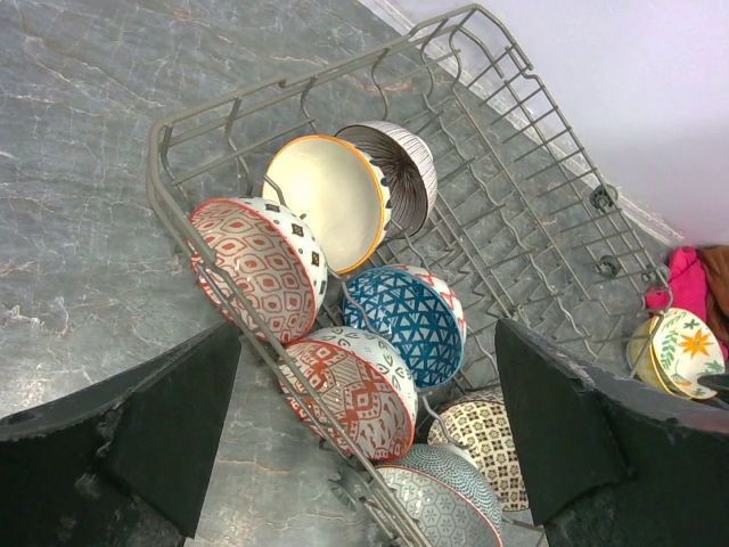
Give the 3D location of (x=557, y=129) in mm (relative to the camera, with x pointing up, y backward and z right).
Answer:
(205, -631, 266)

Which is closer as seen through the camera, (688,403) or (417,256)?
(688,403)

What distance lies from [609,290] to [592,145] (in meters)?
0.214

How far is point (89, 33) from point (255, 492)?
40.0 centimetres

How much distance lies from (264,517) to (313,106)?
1.266 ft

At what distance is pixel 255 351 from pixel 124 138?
205 mm

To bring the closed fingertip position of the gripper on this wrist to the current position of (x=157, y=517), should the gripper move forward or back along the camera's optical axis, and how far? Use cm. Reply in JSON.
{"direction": "back", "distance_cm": 5.1}

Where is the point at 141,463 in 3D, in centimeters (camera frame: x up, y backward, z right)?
(-4.0, -9.3, -4.9)

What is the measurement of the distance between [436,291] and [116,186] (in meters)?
0.265

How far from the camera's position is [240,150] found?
1.323 ft

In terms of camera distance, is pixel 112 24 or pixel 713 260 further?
pixel 713 260

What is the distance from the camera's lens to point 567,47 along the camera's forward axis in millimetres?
526

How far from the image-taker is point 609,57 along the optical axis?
523mm

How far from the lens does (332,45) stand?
49.8 centimetres

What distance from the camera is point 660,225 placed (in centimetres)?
75.6

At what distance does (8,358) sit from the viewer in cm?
29.0

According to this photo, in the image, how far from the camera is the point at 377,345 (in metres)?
0.311

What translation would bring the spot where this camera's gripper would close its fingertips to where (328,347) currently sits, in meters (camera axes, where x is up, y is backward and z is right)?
(-0.032, -0.157, -0.027)

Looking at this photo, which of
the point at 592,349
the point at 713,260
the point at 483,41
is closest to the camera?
the point at 483,41

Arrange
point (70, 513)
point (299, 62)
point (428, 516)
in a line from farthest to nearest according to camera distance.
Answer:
point (299, 62) > point (428, 516) > point (70, 513)

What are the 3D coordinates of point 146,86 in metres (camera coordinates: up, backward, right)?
(0.161, -0.381, -0.195)

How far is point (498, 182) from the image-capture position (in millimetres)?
583

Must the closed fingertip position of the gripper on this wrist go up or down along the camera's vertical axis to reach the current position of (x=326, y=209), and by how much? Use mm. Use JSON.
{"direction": "up", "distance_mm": 72}

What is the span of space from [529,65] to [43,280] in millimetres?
547

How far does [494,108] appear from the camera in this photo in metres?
0.618

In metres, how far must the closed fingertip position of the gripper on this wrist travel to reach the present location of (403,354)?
0.240

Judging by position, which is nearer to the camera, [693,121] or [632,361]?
[693,121]
